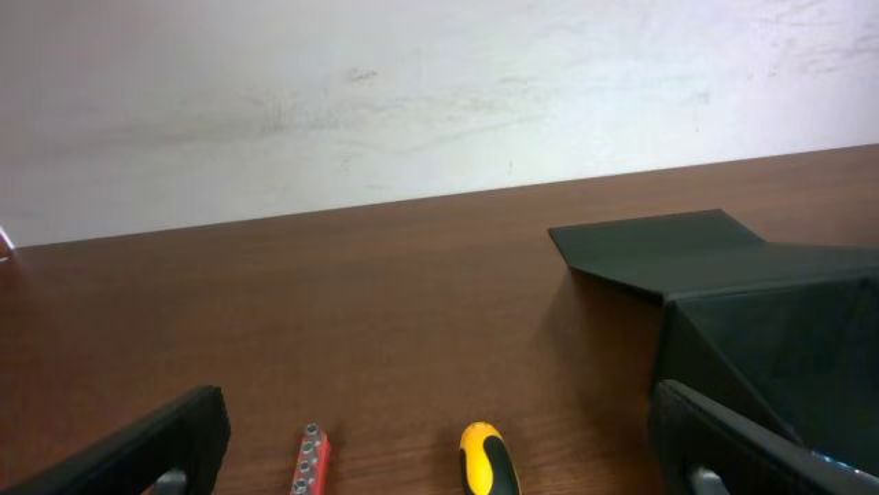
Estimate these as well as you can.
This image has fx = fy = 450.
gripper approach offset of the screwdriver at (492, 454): 0.098 m
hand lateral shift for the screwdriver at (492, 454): right by 0.029 m
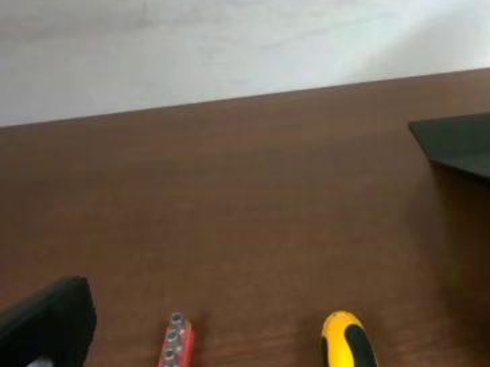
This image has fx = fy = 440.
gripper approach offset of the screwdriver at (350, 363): 0.086 m
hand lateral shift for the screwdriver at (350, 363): right by 0.026 m
